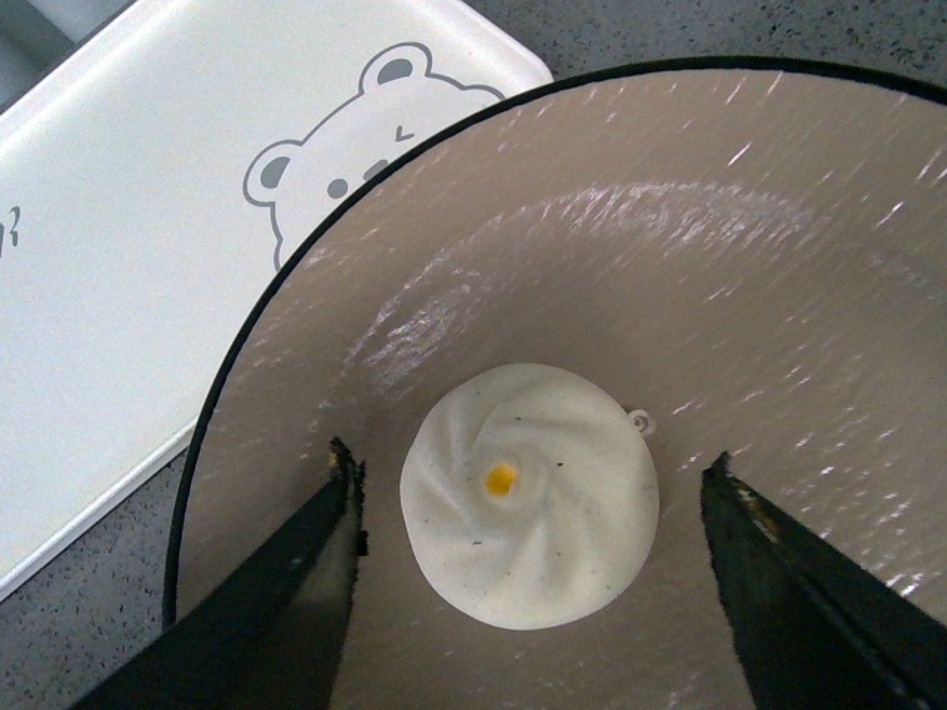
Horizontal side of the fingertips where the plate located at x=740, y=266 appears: right
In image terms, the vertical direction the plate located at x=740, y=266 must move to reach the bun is down.
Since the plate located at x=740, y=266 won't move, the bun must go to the right in the image to meet it.
